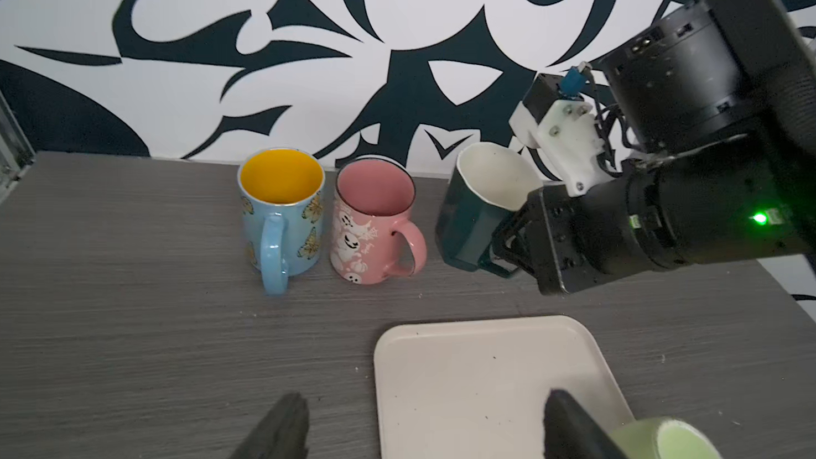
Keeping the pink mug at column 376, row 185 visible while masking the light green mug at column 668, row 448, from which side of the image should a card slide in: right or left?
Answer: Right
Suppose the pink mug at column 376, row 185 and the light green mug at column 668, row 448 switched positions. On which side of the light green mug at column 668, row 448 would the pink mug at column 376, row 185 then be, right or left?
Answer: Right
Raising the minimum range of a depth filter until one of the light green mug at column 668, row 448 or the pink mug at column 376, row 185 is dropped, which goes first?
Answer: The light green mug
